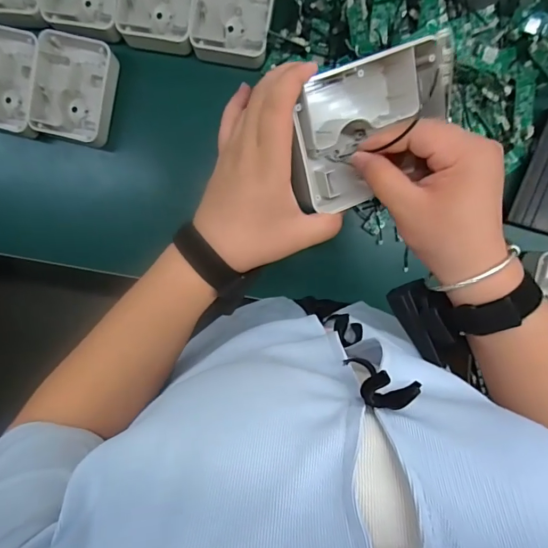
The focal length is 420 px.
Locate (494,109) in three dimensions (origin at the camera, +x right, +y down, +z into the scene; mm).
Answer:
(269, -199, 565)

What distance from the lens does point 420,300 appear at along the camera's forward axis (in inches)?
13.66

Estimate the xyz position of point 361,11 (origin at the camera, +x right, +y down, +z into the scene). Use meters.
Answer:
(0.101, -0.311, 0.544)

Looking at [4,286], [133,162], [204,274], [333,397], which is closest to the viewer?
[333,397]

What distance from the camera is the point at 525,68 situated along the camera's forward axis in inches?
22.91

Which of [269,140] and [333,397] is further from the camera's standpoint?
[269,140]

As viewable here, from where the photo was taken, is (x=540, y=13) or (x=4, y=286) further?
(x=4, y=286)

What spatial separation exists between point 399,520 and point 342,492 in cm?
2.8

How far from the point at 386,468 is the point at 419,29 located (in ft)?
1.69

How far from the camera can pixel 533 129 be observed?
0.59m

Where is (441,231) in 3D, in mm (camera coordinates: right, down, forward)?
(114, -27, 303)

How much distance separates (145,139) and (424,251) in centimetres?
49.4

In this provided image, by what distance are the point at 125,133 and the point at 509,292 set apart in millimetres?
546

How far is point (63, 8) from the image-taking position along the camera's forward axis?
0.57m

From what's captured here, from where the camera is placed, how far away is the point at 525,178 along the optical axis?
597 mm

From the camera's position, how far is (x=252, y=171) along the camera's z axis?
30.5cm

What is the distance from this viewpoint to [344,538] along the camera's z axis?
172mm

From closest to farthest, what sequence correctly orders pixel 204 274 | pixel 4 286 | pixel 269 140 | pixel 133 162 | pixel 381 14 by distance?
pixel 269 140 → pixel 204 274 → pixel 381 14 → pixel 133 162 → pixel 4 286

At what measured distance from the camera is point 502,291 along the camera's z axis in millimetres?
301

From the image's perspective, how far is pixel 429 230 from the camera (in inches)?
12.07

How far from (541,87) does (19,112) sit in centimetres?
68.9

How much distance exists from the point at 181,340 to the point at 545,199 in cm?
52.7

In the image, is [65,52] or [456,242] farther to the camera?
[65,52]
